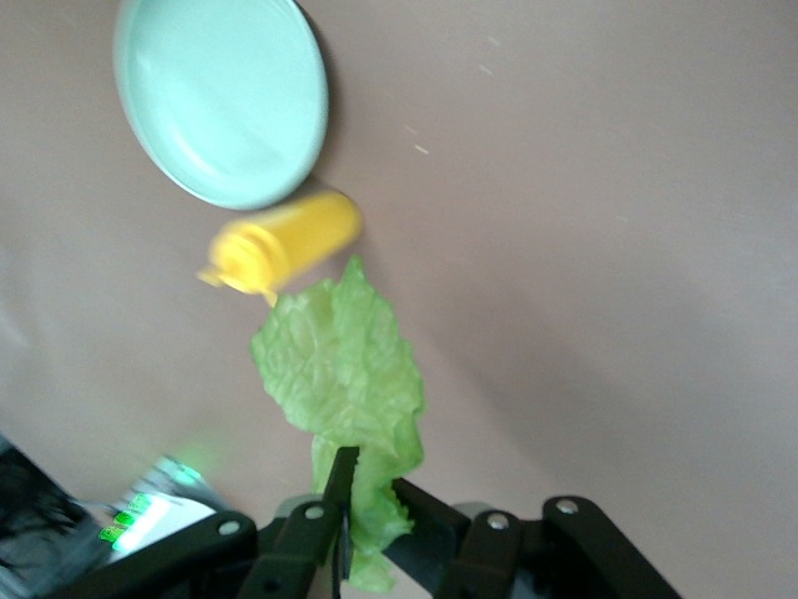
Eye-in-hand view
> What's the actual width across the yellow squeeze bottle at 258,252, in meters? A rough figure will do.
0.05 meters
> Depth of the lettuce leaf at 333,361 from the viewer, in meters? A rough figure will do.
0.14 meters
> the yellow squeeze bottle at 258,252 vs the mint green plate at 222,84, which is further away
the mint green plate
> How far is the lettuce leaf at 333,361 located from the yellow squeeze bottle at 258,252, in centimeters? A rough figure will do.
18 centimeters
